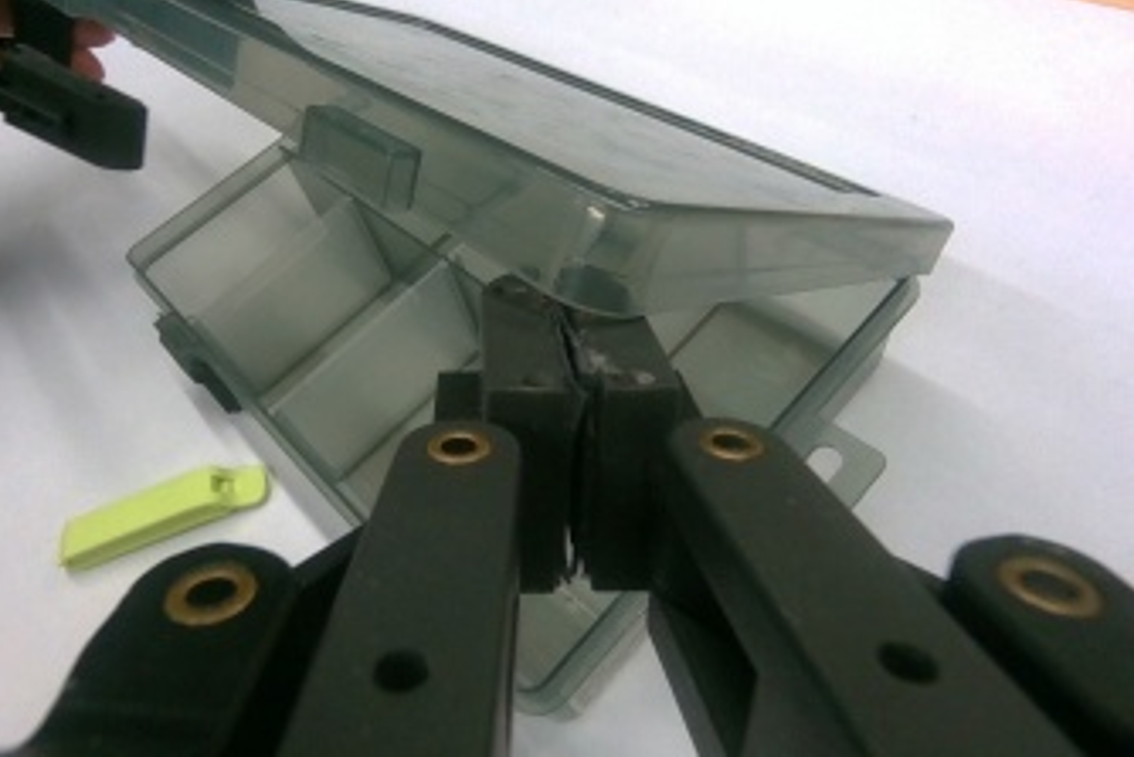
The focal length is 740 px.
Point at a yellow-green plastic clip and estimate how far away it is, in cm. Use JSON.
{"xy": [188, 500], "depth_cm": 21.4}
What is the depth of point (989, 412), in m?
0.185
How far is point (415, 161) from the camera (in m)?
0.101
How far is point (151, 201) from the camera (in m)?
0.333
